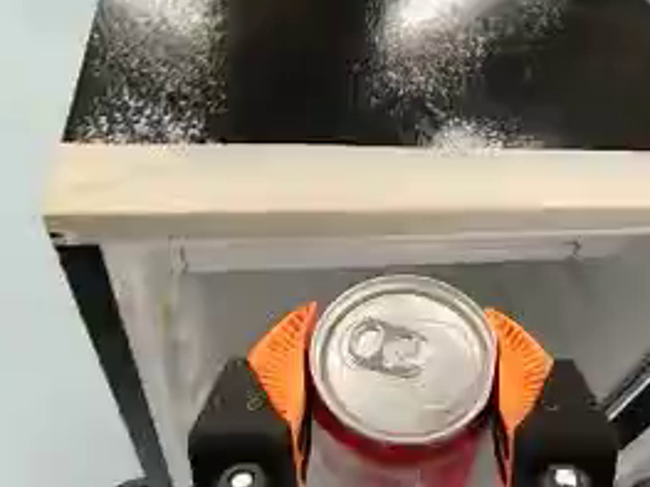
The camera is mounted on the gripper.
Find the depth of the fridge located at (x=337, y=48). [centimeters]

40.6 centimetres

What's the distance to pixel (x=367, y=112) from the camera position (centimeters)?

36.4 centimetres

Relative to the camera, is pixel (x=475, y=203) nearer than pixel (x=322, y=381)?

no

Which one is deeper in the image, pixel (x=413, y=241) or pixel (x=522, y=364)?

pixel (x=413, y=241)

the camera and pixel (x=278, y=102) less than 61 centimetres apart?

yes

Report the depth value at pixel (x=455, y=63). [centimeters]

41.0 centimetres

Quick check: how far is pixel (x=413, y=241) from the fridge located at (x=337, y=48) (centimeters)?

15.9 centimetres

